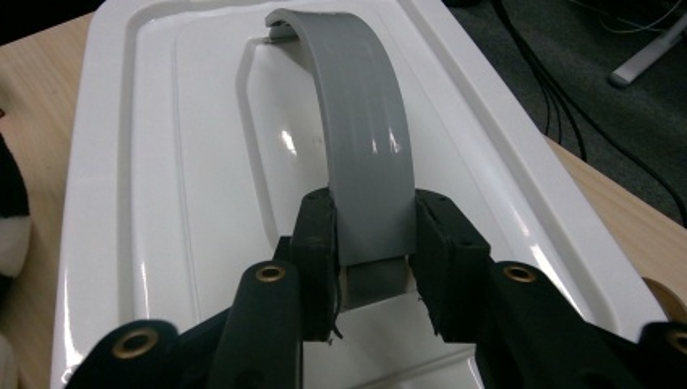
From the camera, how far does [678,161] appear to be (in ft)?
3.753

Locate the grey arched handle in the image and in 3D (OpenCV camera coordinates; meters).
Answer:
(365, 138), at (0.006, -0.015, 0.097)

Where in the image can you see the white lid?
(154,179)

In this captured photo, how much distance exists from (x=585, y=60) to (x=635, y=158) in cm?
46.8

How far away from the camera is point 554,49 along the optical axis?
1392mm

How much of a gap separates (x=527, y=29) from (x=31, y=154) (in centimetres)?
167.4

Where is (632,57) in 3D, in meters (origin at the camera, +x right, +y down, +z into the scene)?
(1.109, -0.523, 1.338)

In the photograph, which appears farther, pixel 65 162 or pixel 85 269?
pixel 65 162

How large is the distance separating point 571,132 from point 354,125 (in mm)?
1340

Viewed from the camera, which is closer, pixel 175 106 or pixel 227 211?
pixel 227 211

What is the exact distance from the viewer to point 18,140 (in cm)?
28.3

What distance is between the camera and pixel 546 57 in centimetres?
136.3

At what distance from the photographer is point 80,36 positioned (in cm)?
34.9

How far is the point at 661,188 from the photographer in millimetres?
1088

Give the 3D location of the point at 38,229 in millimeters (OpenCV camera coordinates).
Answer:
(-214, 25, 245)

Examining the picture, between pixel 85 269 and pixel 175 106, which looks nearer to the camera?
pixel 85 269

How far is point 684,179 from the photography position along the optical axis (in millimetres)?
1111

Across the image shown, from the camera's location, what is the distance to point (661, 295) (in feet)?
0.832

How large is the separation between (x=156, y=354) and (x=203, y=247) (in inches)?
5.19
